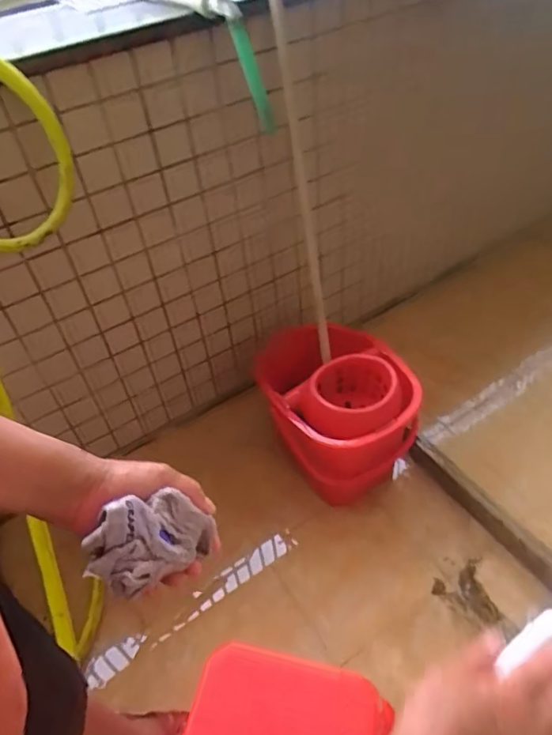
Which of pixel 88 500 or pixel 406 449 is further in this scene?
pixel 406 449

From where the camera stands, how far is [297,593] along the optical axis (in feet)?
3.964

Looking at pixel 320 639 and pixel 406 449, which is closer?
pixel 320 639

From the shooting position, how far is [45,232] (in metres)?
0.868

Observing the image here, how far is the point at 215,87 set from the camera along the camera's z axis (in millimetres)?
1072

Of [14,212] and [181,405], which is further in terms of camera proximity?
[181,405]

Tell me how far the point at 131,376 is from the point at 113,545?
1.007 metres

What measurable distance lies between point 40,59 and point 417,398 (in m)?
0.920

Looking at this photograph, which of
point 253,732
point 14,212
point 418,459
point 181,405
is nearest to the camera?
point 253,732

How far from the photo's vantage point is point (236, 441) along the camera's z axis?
1.476 m

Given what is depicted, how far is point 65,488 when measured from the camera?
0.404 m

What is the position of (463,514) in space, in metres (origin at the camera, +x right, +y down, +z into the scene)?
(0.436, 0.342, 1.258)

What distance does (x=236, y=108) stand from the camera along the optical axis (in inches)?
41.82

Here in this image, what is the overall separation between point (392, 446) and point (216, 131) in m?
0.830

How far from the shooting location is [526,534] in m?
1.190

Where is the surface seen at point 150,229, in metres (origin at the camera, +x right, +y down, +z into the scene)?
(-0.268, -0.295, 1.154)

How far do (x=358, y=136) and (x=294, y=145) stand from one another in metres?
0.214

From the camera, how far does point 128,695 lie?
1.080 metres

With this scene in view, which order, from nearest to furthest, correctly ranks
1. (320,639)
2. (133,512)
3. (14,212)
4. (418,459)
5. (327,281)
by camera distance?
(133,512)
(14,212)
(320,639)
(418,459)
(327,281)

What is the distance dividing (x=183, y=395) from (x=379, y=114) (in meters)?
0.864

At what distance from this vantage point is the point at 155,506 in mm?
416

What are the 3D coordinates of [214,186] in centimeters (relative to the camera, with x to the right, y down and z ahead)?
(-13.3, -39.3, 117.3)

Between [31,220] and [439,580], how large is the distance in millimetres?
1110
